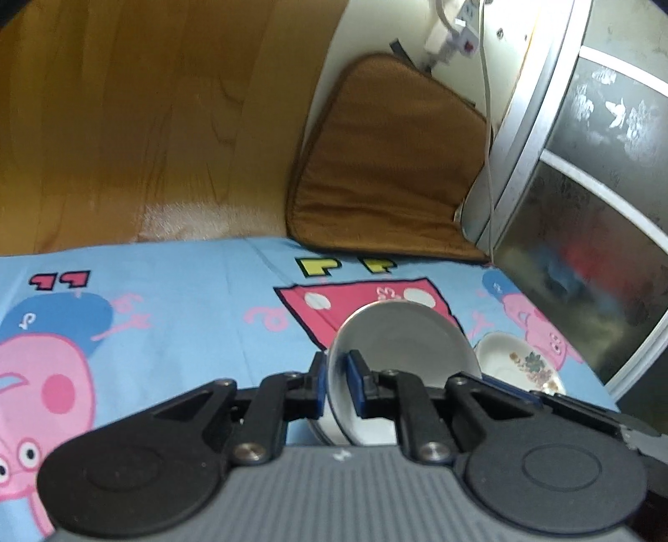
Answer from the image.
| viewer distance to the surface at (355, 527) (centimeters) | 3.9 |
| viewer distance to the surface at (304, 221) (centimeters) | 42.7 |
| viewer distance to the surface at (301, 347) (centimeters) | 25.0 |
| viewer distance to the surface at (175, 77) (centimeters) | 25.4 |
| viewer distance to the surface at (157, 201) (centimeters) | 33.1 |
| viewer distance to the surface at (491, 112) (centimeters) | 49.7 |
